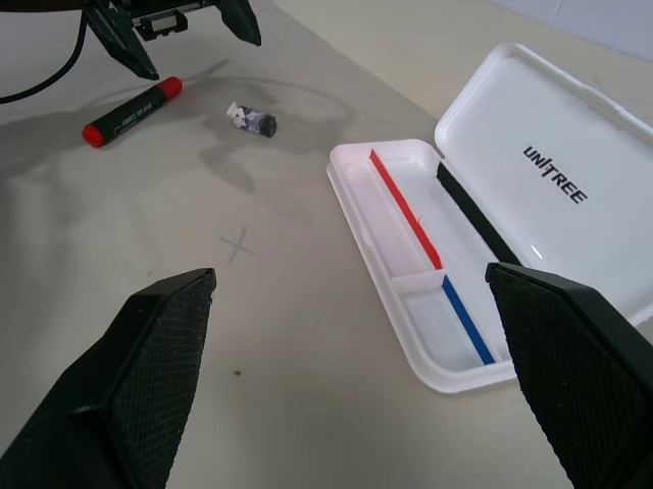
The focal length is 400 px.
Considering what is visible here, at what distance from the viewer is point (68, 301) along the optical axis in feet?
0.736

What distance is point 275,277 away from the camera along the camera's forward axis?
0.241 m

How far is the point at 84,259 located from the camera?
247mm

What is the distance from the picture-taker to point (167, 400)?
7.2cm

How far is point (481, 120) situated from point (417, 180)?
0.061m

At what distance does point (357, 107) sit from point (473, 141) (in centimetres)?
14.7

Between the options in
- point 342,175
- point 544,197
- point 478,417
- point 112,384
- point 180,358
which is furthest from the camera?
point 342,175

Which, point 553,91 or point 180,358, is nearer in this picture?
point 180,358

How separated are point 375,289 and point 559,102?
0.159 meters

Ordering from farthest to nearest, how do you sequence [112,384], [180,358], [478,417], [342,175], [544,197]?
[342,175] → [544,197] → [478,417] → [180,358] → [112,384]

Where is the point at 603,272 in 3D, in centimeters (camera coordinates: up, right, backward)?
(-1.4, 14.0, -19.8)

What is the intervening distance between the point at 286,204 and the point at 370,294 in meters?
0.099

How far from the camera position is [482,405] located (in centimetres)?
18.5

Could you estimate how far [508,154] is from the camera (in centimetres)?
26.5

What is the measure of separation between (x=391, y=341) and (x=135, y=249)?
0.549 ft

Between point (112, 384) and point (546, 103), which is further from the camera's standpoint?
point (546, 103)

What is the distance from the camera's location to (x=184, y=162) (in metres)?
0.324

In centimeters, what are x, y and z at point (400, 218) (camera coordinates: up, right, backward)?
(1.8, 5.4, -27.8)

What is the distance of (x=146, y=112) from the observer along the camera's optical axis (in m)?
0.356

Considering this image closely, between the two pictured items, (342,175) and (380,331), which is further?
(342,175)

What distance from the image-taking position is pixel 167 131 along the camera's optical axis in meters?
0.354

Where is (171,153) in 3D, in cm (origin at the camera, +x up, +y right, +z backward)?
(7.5, -12.4, -33.2)

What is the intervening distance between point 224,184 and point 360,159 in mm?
108
